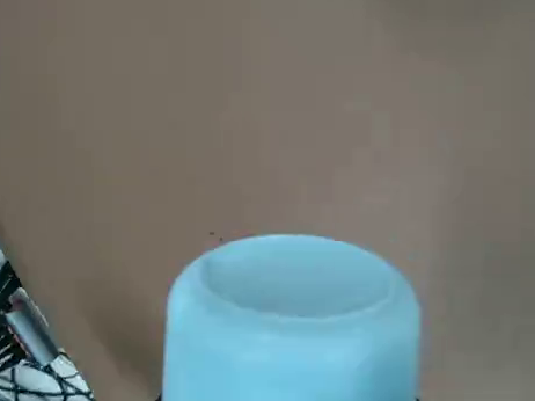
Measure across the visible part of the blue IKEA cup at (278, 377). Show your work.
Physical size ≈ 6.0 cm
Edge pixels: (163, 376), (415, 380)
Size in the image = sqrt((415 - 163)^2 + (380 - 376)^2) = 252 px
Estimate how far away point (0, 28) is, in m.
0.388
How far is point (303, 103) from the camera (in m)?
0.361
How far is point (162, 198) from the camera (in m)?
0.447
